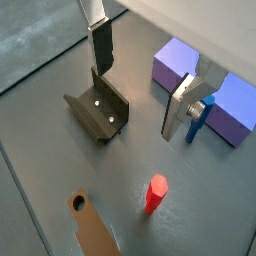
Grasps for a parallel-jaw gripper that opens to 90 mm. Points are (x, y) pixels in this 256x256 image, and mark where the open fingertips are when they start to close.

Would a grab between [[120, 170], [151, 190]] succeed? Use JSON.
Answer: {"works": false, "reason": "finger_hits_object"}

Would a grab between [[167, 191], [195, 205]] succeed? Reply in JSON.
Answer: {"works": false, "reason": "finger_hits_object"}

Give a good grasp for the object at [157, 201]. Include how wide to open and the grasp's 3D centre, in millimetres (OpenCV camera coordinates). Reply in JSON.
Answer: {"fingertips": [[141, 183], [169, 206]], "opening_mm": 44, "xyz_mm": [43, 70, 220]}

